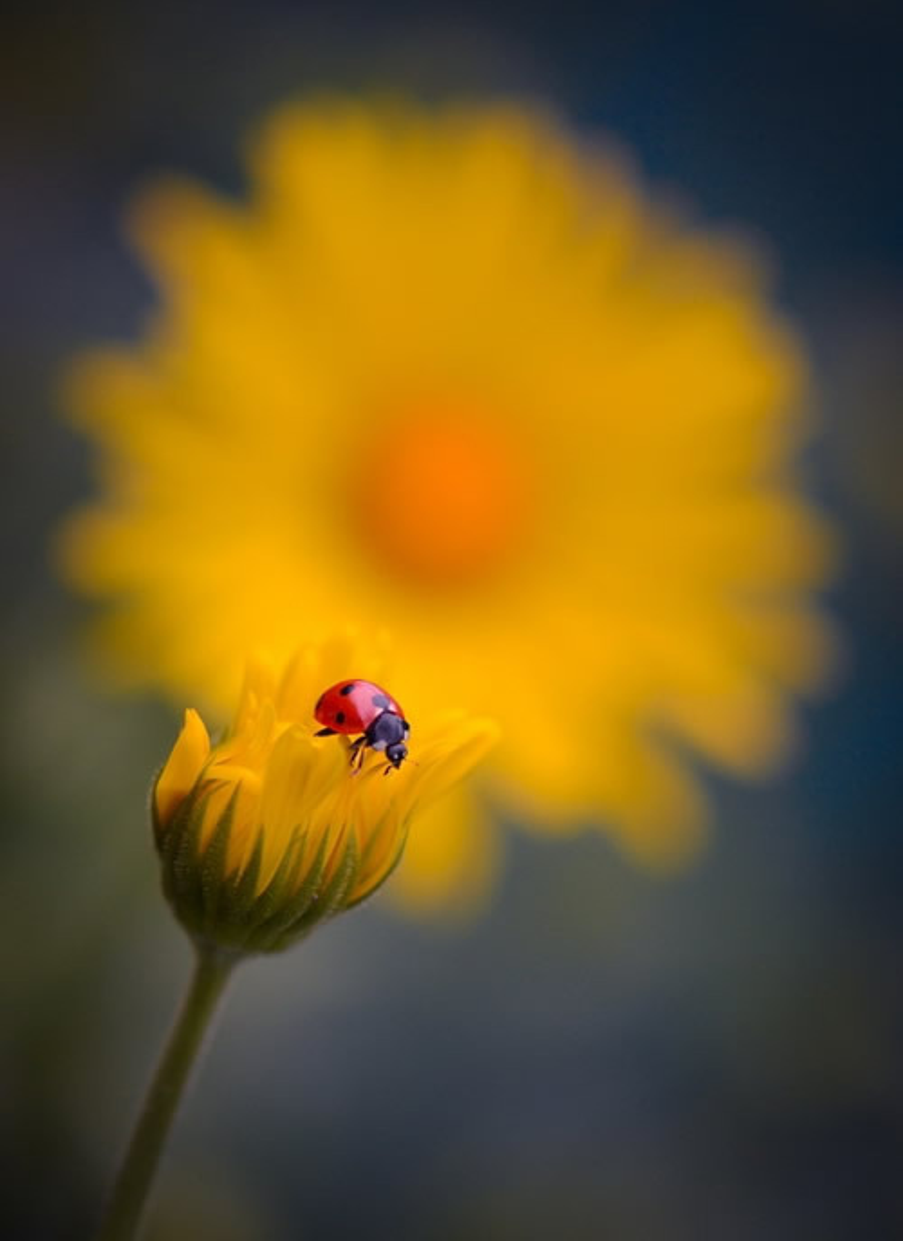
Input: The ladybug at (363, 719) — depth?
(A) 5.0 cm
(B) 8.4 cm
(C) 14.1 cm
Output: (C) 14.1 cm
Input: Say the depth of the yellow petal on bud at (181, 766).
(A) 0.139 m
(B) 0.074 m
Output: (A) 0.139 m
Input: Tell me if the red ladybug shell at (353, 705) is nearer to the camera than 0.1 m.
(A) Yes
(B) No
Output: (B) No
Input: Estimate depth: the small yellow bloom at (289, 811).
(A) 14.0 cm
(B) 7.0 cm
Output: (A) 14.0 cm
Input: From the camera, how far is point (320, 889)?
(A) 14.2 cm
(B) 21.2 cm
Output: (A) 14.2 cm
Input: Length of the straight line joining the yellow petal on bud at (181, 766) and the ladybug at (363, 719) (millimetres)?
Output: 12 mm.
